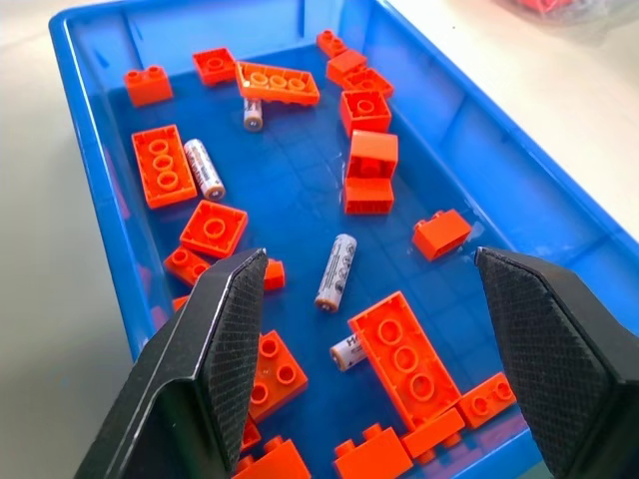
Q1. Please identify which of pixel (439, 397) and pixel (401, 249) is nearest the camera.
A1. pixel (439, 397)

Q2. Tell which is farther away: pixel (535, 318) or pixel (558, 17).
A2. pixel (558, 17)

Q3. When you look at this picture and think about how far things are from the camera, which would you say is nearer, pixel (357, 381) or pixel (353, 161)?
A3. pixel (357, 381)

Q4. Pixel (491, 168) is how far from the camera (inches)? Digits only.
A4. 9

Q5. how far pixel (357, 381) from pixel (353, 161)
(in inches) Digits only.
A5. 5

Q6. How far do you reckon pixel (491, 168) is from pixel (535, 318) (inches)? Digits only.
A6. 7

